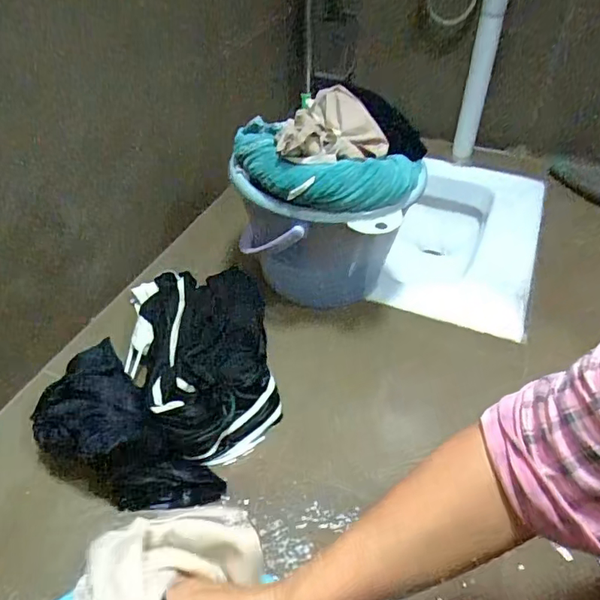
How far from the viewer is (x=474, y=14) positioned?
3.624 ft

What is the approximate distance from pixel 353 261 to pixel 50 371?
51.0 cm

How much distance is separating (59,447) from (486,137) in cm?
107.6

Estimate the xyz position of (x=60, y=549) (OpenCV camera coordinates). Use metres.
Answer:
(-0.299, 0.312, 0.634)

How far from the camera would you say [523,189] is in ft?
3.933

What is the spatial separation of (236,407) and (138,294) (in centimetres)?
29.9

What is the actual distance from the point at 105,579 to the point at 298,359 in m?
0.486

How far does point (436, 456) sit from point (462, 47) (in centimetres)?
107.9

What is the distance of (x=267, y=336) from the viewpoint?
0.814 metres

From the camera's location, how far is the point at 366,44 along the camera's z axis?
3.214 feet

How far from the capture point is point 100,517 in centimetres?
67.5

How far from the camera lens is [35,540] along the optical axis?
634 millimetres

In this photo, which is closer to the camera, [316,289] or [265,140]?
[265,140]

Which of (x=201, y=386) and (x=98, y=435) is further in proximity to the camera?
(x=201, y=386)

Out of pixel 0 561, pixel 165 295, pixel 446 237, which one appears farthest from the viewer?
pixel 446 237

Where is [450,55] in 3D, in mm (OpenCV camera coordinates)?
(335, -546, 1132)

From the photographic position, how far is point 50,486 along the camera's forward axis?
2.237 feet

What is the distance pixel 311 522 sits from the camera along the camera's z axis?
0.627 m

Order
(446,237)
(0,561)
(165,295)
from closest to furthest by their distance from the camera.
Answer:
(0,561)
(165,295)
(446,237)

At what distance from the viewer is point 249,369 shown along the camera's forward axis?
0.755m

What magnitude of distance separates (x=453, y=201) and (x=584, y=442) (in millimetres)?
965

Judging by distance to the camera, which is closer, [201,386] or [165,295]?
[201,386]

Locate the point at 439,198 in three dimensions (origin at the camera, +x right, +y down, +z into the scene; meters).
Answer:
(0.327, -0.237, 1.188)
